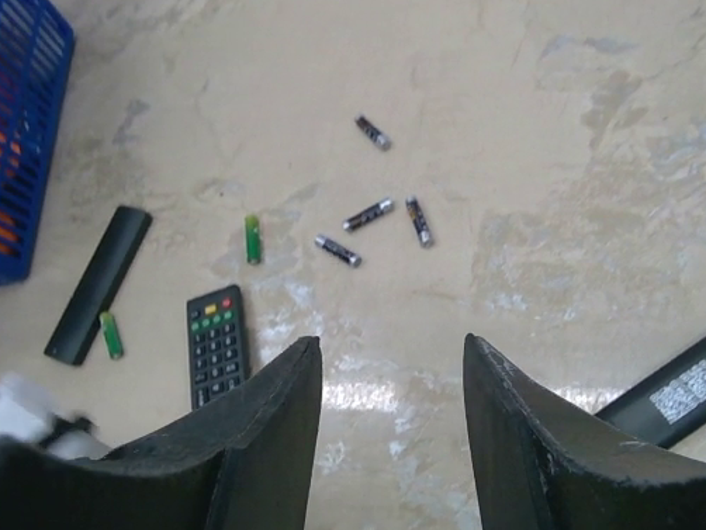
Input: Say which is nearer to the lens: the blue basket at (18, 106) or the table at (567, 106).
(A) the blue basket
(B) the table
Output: B
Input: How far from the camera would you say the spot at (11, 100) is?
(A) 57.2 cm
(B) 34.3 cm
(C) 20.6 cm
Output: A
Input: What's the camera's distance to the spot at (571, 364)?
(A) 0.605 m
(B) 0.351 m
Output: B
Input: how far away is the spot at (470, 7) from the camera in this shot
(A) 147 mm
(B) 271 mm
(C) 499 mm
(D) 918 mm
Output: C
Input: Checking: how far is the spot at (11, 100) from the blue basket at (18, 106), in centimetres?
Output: 0.8 cm
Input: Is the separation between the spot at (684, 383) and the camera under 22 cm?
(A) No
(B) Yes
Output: A
